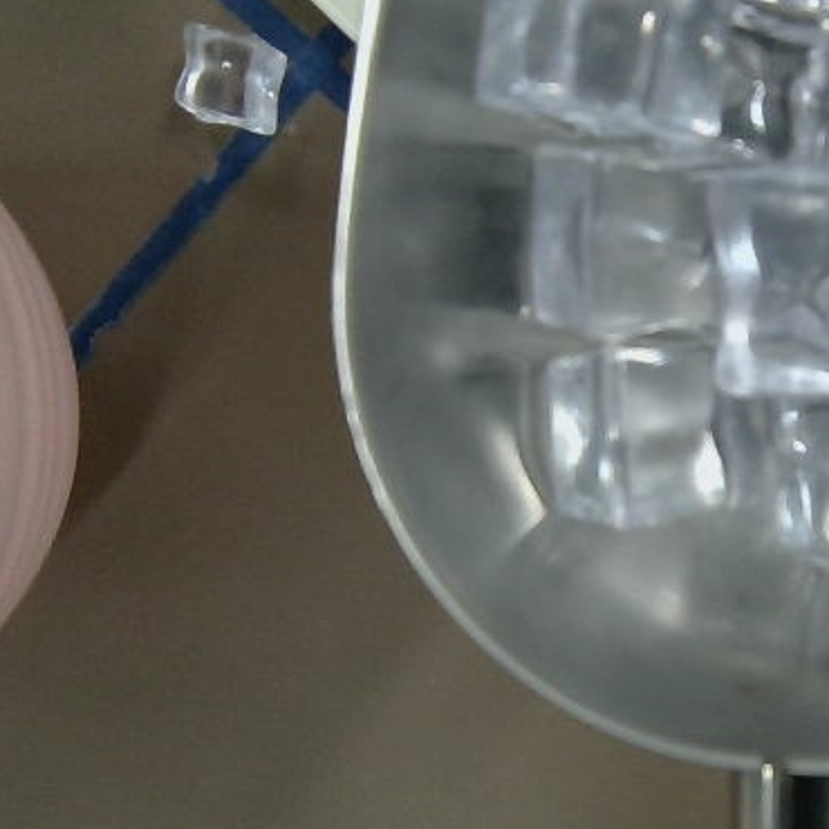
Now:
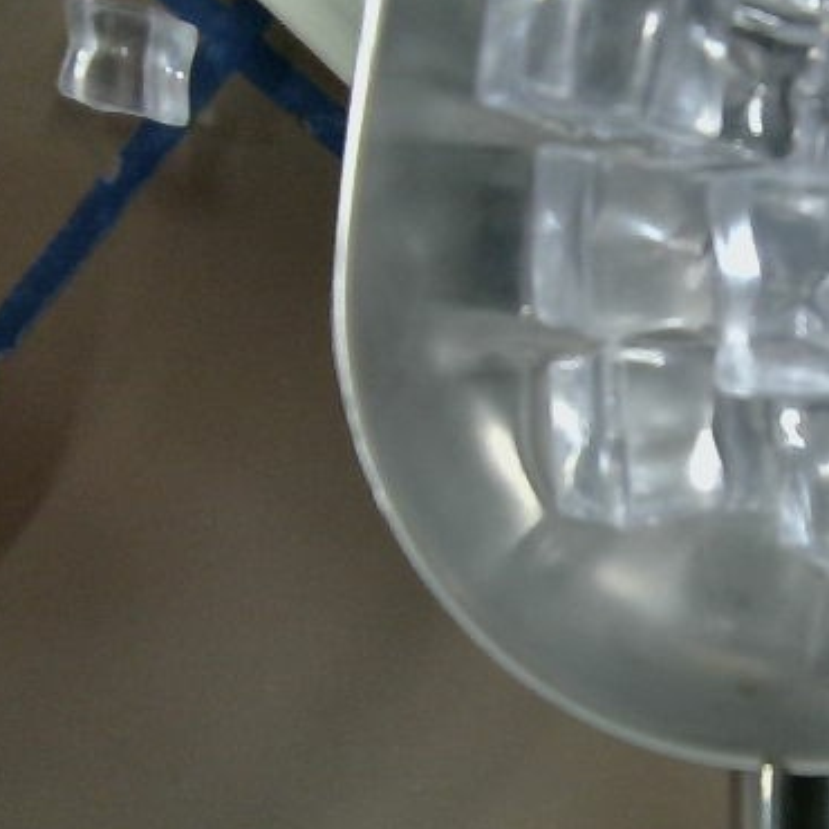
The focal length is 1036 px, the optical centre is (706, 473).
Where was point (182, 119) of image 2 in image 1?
[270, 130]
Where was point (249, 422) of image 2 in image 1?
[315, 385]
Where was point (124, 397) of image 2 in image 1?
[208, 363]
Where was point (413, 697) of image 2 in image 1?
[448, 632]
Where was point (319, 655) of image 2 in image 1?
[366, 593]
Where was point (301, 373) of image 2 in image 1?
hidden
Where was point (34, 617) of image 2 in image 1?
[117, 558]
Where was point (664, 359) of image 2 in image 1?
moved
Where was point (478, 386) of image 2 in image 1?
moved
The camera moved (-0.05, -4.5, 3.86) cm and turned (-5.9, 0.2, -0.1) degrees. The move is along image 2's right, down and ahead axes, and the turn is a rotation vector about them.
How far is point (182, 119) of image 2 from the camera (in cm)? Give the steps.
In image 1: (270, 130)
Lens distortion: small
Without the rotation = (270, 130) rotated by (5.9, -0.2, 0.1) degrees = (248, 6)
Parallax in y = 6 - 119 = -113 px
Pixels from centre = 6 - 473 = -467 px
Depth = (focal length * move down - pixels from centre * move ahead) / parallax = (1036 * (-4.5) - (-467) * 3.86) / (-113) = (-4662 - (-1802.62)) / (-113) = -2859.38 / (-113) = 25.3 cm
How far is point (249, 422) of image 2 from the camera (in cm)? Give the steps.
In image 1: (315, 385)
Lens distortion: small
Without the rotation = (315, 385) rotated by (5.9, -0.2, 0.1) degrees = (305, 275)
Parallax in y = 275 - 422 = -147 px
Pixels from centre = 275 - 473 = -198 px
Depth = (focal length * move down - pixels from centre * move ahead) / parallax = (1036 * (-4.5) - (-198) * 3.86) / (-147) = (-4662 - (-764.28)) / (-147) = -3897.72 / (-147) = 26.5 cm
